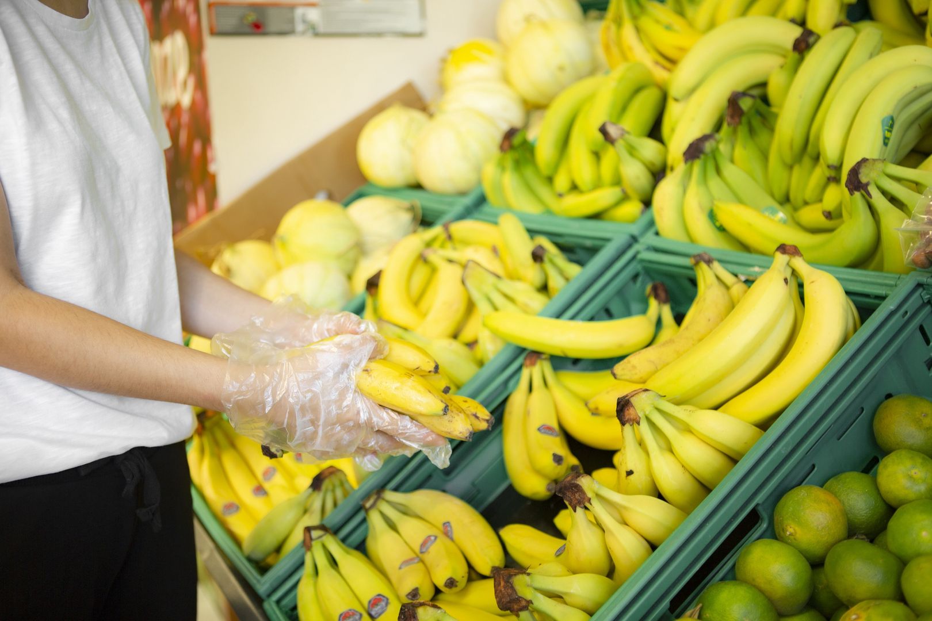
Give your best guess for how wide the green lime at pixel [810, 521] is. [millimeters] Number only.
Answer:
58
Does the transparent plastic glove at pixel [315, 388] measure less than 200 mm from side to side? Write 1 for yes and 0 for no.
Answer:
1
To pick up the yellow banana at pixel [577, 332], how wide is it across (millimeters)? Number only.
Answer:
38
How long is the yellow banana at pixel [577, 332], as best you can tell (millimeters)? Number only.
Answer:
182
If I'm looking through this camera, how far away is the yellow banana at pixel [577, 332] (millimeters)? Number only.
Answer:
1126
